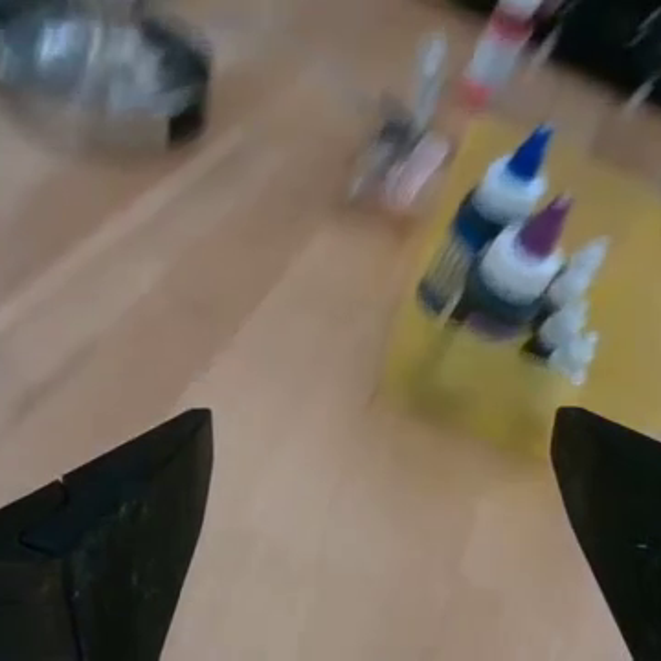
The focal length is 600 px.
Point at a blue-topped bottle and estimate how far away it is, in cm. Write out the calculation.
Position in the image: (500, 202)
Endpoints: (418, 294), (546, 148)
Size in the image = √((546 − 418)² + (294 − 148)²) = 194 px
Real size ≈ 8.7 cm
Depth = focal length × real size ÷ size in the image = 600 × 8.7 ÷ 194 = 26.9 cm
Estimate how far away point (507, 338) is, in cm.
24.3
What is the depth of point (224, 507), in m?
0.233
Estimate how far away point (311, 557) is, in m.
0.233
